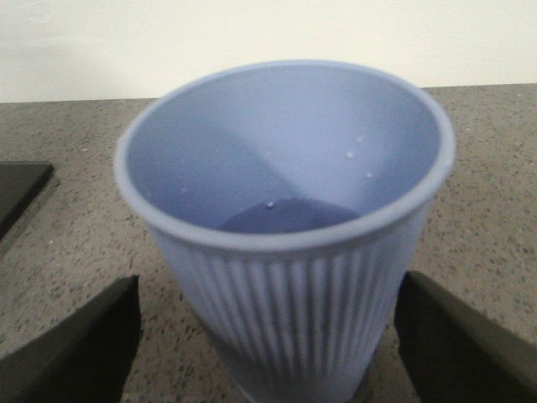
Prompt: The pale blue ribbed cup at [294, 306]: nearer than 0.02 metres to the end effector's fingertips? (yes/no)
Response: no

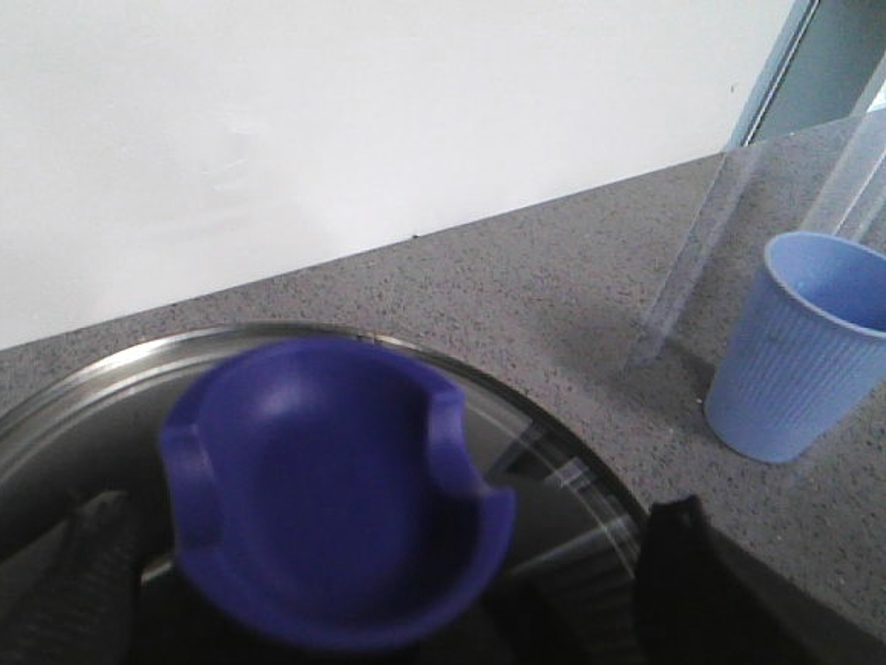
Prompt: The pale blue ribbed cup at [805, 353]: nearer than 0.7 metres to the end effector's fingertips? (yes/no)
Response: yes

